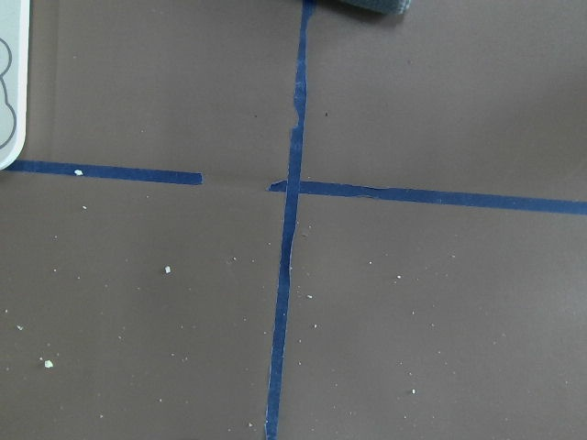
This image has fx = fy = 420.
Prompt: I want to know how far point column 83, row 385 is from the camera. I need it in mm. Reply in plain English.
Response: Around 346 mm.

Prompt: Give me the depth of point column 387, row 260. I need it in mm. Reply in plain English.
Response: It's 327 mm away.

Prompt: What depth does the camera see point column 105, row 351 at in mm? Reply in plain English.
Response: The depth is 344 mm.

